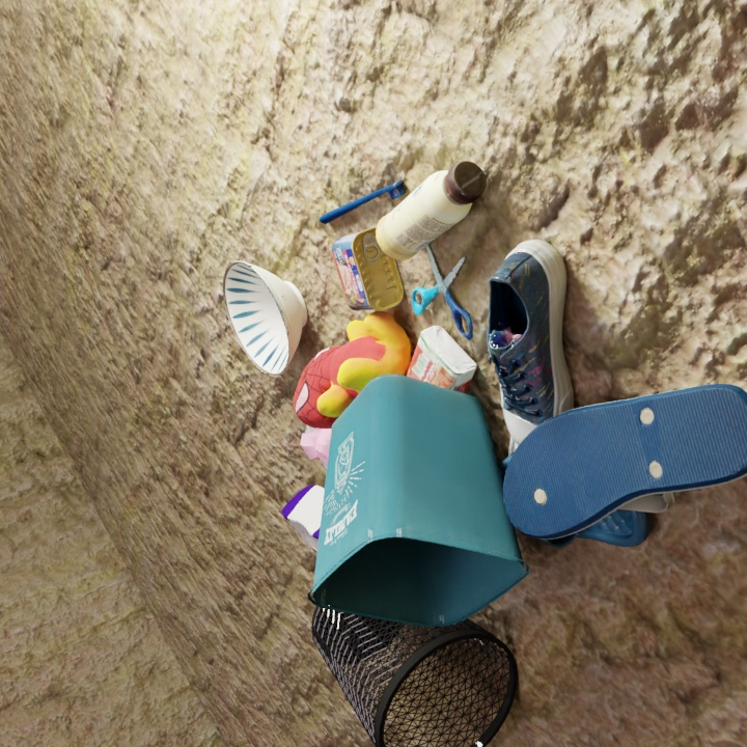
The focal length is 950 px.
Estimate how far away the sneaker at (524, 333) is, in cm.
96.6
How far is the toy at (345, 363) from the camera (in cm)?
124.1
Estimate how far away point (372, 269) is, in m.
1.141
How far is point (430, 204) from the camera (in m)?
0.988
